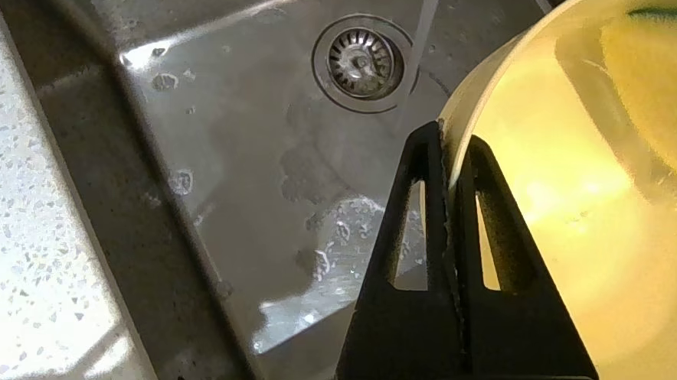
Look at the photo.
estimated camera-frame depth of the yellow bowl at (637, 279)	160 millimeters
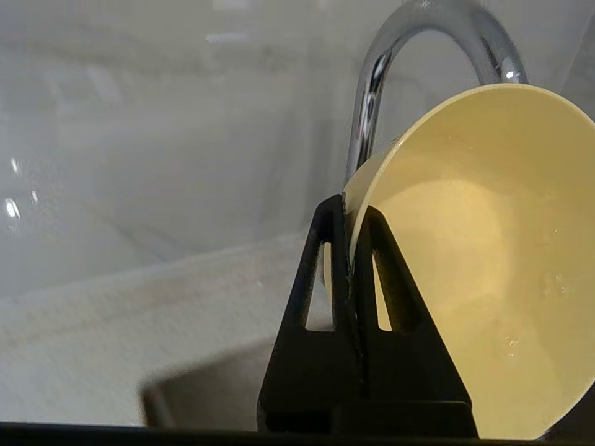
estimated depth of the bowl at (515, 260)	176 millimeters
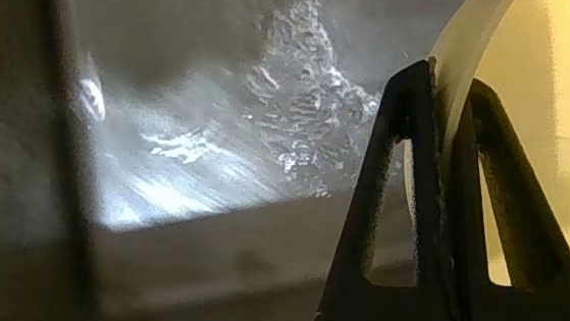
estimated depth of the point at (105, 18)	408 millimeters
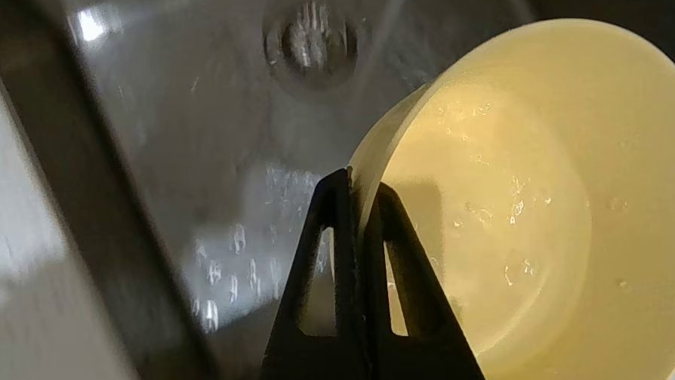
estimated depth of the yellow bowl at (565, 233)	178 millimeters
